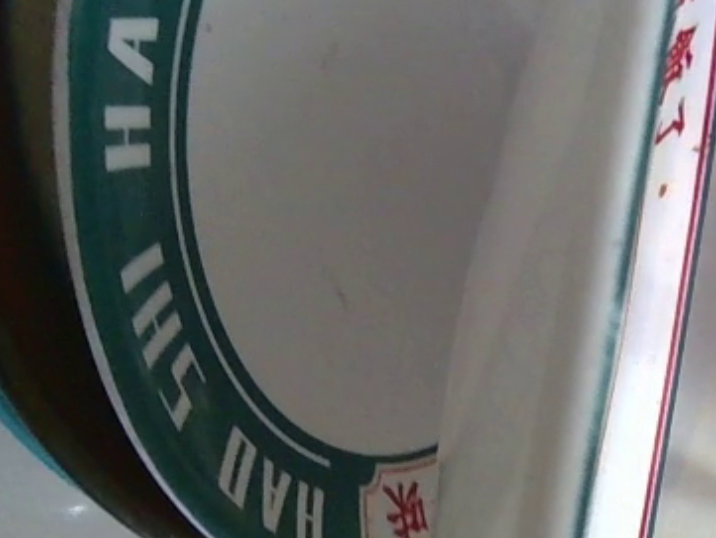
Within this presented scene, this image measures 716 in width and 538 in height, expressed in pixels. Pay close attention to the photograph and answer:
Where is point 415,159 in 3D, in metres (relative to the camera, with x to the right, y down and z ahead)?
(0.012, -0.022, 0.157)

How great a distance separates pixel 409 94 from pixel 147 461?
0.084 m

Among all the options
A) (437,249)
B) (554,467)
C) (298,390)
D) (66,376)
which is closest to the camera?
(554,467)

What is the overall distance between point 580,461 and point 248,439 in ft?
0.273

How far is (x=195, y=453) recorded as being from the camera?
0.381ft

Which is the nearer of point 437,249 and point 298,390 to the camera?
point 298,390

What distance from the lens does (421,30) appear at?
15.1cm

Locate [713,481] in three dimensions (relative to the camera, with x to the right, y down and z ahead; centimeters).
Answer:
(20.7, 12.4, 43.1)

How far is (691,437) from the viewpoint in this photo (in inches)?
15.27

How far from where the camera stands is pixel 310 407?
0.142 metres

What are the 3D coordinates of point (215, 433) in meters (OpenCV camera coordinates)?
(-0.021, 0.025, 0.121)

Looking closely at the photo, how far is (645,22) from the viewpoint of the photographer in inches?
2.33

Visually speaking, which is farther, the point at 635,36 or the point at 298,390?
the point at 298,390

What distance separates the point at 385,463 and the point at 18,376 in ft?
0.250

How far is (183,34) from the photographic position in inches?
4.27

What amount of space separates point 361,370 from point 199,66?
6.6cm

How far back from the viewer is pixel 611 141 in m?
0.057

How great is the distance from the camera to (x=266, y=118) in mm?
127

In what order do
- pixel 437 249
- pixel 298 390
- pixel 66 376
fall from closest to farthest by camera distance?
pixel 66 376
pixel 298 390
pixel 437 249

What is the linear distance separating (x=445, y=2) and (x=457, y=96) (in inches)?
0.74

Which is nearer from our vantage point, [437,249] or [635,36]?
[635,36]

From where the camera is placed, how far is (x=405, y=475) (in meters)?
0.161

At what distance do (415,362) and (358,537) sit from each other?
1.48 inches
